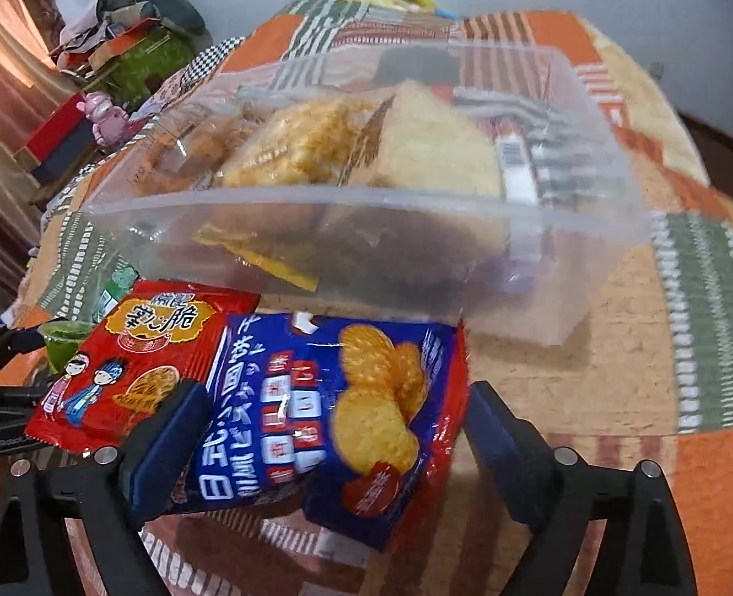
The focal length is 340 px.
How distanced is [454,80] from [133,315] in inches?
9.10

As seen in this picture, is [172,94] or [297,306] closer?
[297,306]

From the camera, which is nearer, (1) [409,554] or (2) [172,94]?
(1) [409,554]

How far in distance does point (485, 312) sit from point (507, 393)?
33 mm

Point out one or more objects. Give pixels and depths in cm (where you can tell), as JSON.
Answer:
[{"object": "clear plastic bin", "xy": [399, 223]}, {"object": "blue chip bag", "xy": [333, 415], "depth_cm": 8.8}]

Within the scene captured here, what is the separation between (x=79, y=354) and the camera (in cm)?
12.4

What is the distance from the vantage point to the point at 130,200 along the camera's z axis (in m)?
0.121

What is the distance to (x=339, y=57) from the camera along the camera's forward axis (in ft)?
0.599

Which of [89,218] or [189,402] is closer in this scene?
[189,402]

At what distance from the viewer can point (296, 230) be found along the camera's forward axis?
106 millimetres

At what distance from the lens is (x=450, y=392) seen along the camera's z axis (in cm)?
10.7

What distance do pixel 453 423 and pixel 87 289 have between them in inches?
10.99

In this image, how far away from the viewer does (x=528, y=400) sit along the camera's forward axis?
117mm

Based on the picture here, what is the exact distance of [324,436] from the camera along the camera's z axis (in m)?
0.086

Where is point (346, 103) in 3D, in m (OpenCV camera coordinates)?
(-0.008, -0.093, 0.145)

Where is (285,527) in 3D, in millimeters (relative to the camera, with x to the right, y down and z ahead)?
(-27, 84, 101)

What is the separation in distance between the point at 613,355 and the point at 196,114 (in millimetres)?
235

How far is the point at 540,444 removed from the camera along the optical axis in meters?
0.073
